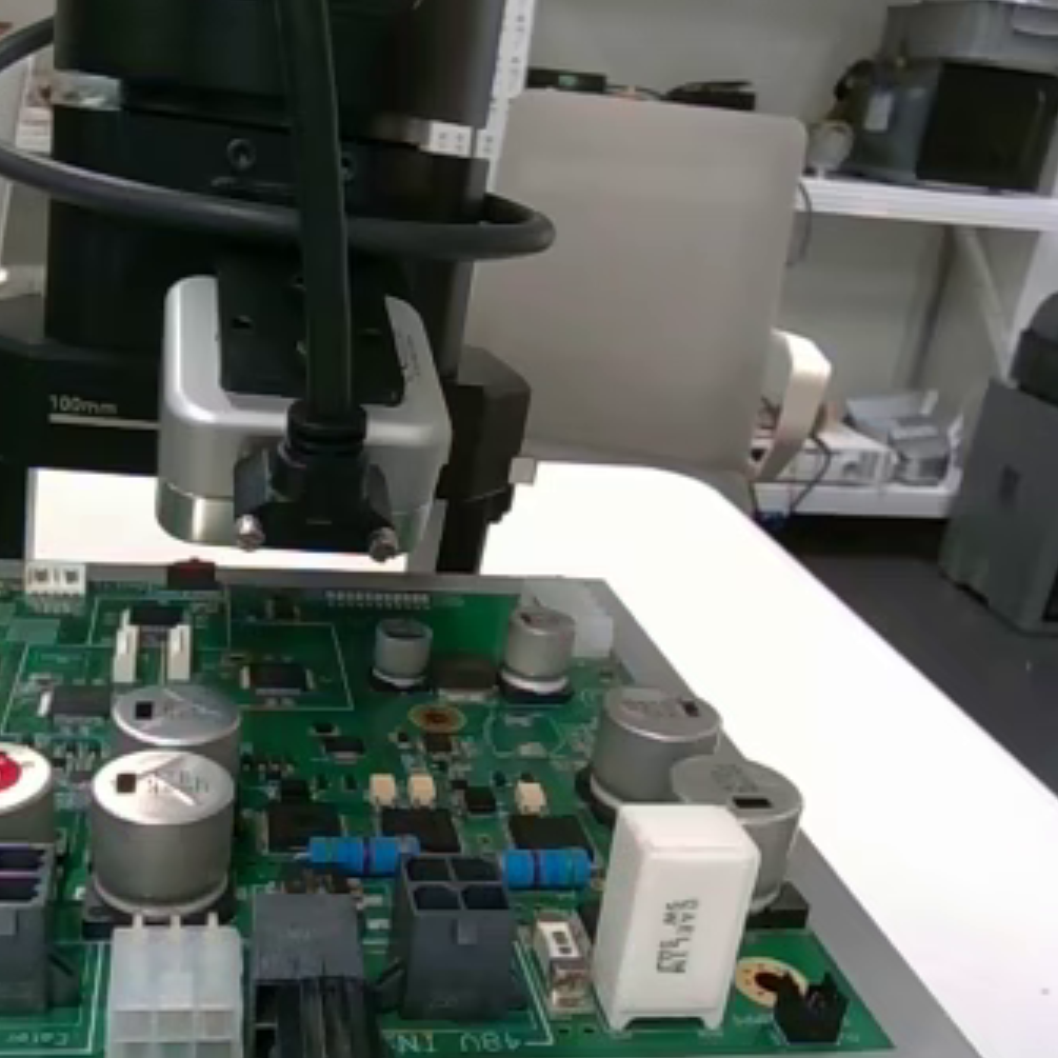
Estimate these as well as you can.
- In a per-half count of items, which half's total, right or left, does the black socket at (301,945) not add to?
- right
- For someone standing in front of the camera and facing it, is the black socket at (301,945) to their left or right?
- right
